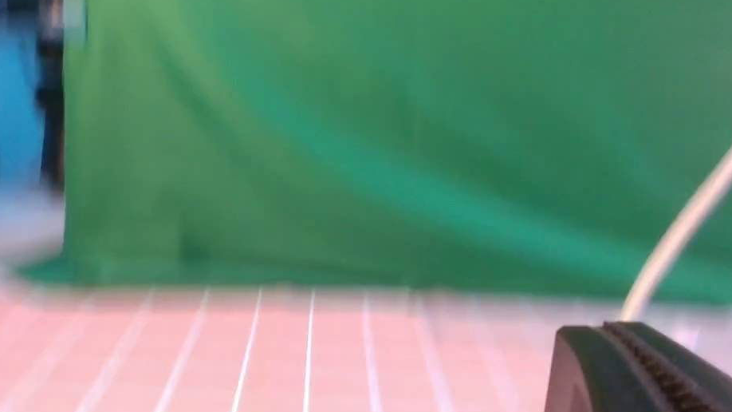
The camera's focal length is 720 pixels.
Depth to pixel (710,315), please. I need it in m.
roughly 0.585 metres
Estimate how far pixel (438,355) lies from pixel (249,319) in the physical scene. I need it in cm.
roughly 14.3 centimetres
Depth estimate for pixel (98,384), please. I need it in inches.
roughly 17.7 inches
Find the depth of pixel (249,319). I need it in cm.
roughly 54.1 centimetres
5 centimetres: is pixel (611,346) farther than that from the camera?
yep
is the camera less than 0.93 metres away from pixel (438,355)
yep
